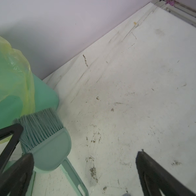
(1) Tell me the distance from the camera to the teal brush at 52,152. I need it in centimeters. No need to be exact.
Solution: 20 cm.
(2) Tell me the distance from the camera to the spot at 182,151. I need it in centimeters. No need to be exact.
Solution: 21 cm.
(3) Tell me the distance from the camera to the spot at 31,161. I need it in centimeters. No need to be exact.
Solution: 9 cm.
